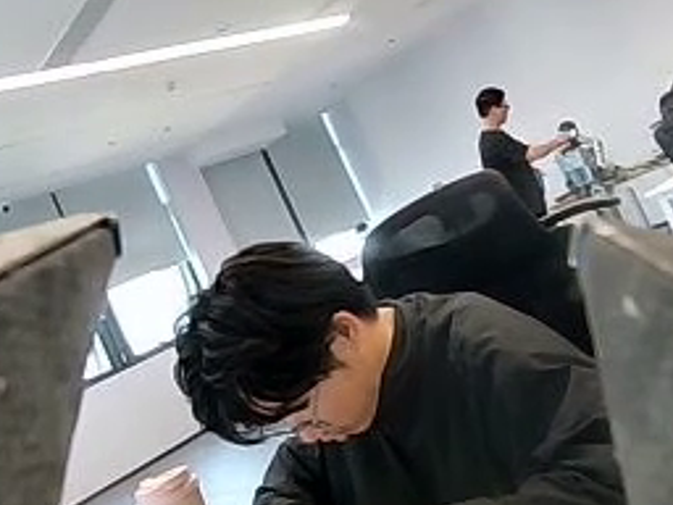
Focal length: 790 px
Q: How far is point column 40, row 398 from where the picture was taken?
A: 8.1 centimeters
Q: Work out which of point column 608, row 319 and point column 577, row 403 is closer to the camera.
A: point column 608, row 319
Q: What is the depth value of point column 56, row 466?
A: 8.5 centimeters
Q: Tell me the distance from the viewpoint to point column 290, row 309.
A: 86.5 centimeters
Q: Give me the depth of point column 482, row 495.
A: 86.5 centimeters
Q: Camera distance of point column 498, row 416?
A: 84.4 centimeters
